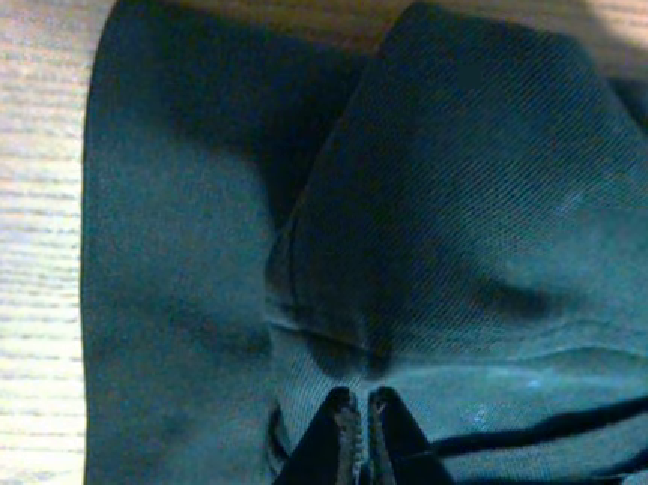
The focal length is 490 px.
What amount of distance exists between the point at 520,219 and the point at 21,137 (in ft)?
0.37

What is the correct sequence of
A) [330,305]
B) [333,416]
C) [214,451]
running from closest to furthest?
[333,416] < [330,305] < [214,451]

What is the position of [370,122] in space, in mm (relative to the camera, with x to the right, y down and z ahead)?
(9, -24, 95)

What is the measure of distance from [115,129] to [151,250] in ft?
0.10

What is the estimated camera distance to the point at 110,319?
13.5cm

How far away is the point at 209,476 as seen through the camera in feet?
0.49

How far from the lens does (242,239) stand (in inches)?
4.89

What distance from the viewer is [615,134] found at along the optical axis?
0.326 feet

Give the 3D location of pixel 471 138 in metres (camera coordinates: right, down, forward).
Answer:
(0.029, -0.020, 0.094)

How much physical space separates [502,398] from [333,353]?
0.05 metres

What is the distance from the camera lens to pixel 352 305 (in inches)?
3.91

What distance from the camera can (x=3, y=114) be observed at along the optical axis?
116mm

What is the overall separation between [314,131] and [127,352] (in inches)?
3.13

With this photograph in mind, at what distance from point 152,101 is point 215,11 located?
24 mm

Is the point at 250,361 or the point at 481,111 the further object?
the point at 250,361

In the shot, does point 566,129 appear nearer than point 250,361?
Yes

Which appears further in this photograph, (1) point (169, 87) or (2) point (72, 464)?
(2) point (72, 464)

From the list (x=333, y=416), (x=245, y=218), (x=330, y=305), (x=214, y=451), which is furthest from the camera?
(x=214, y=451)

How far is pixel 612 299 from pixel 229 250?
9.3cm

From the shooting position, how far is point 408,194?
9.5cm

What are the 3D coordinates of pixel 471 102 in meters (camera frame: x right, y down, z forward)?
(0.029, -0.027, 0.093)

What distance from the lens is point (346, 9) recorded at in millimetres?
109

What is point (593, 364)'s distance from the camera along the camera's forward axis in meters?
0.12
